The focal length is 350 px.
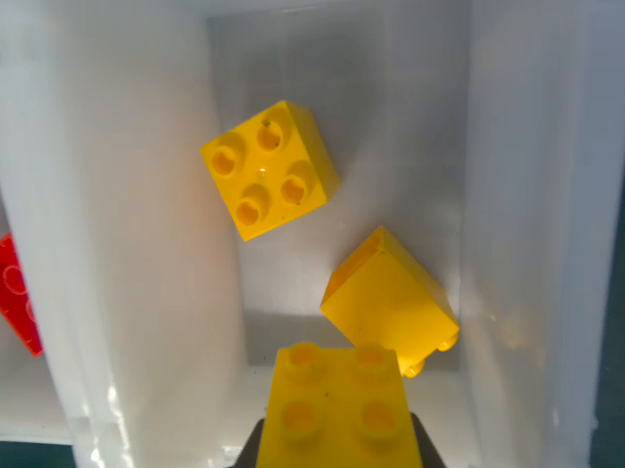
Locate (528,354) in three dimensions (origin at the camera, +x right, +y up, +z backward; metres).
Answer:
(0.057, -0.030, -0.090)

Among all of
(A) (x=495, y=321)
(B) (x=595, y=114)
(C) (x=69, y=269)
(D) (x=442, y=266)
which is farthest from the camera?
(D) (x=442, y=266)

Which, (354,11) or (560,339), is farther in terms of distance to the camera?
(354,11)

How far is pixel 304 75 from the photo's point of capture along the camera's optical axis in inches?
5.51

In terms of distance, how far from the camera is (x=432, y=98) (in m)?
0.133

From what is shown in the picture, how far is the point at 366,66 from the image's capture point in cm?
13.5

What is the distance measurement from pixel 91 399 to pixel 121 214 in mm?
47

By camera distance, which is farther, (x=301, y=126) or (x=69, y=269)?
(x=301, y=126)

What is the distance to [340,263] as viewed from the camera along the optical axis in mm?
154

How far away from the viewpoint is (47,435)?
0.150 metres

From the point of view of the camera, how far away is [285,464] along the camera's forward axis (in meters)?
0.068

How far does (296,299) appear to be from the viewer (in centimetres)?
16.2

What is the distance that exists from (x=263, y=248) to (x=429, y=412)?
0.310 feet

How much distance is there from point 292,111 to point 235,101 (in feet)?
0.157

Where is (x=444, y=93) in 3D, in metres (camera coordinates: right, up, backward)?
(0.050, 0.050, -0.131)

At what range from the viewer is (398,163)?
0.140m

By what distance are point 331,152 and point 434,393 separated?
10.3 centimetres

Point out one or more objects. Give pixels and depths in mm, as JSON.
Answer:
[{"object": "square yellow lego", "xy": [340, 397], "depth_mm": 81}]
